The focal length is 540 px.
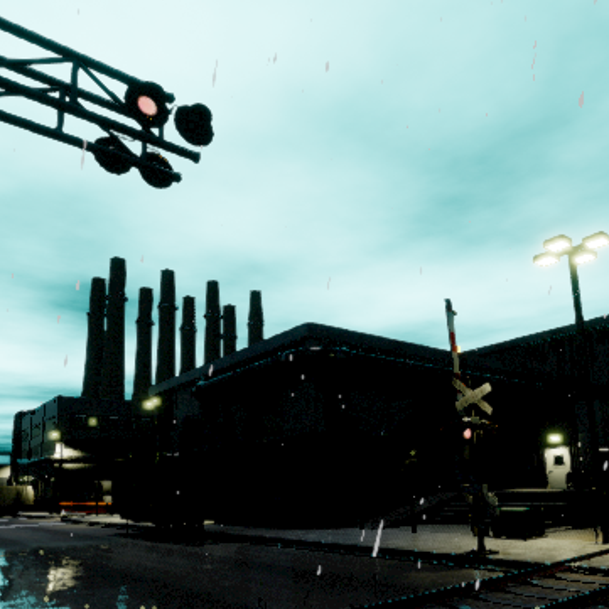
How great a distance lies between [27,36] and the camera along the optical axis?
8751mm

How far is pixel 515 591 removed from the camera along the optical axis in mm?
9841

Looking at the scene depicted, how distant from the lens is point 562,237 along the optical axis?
17730 millimetres

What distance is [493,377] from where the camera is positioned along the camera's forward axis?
36.8 meters

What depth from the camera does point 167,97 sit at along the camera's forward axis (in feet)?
32.7

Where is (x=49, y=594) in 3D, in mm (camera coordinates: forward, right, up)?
(12360, -6116, -7023)

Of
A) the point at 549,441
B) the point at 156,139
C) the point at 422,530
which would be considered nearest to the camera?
the point at 156,139

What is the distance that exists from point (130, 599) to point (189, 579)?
8.57 feet

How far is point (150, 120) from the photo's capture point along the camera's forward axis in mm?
9171

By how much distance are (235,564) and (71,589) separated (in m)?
5.04

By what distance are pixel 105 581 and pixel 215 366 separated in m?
22.5

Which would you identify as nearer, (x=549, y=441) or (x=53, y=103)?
(x=53, y=103)

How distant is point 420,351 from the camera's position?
110 ft

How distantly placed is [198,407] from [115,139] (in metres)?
32.0

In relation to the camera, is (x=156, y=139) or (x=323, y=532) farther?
(x=323, y=532)

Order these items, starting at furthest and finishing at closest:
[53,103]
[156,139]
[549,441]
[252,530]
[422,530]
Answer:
[549,441]
[252,530]
[422,530]
[156,139]
[53,103]

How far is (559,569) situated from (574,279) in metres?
10.1

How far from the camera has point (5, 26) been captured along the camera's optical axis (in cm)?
859

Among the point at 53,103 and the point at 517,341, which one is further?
the point at 517,341

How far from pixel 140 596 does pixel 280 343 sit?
63.6 ft

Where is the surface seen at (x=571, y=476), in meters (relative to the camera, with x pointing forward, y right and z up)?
(22.43, 11.81, -7.66)

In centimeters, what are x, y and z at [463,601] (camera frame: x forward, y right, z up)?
(936, 301, -564)

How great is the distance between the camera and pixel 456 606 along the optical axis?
28.9ft
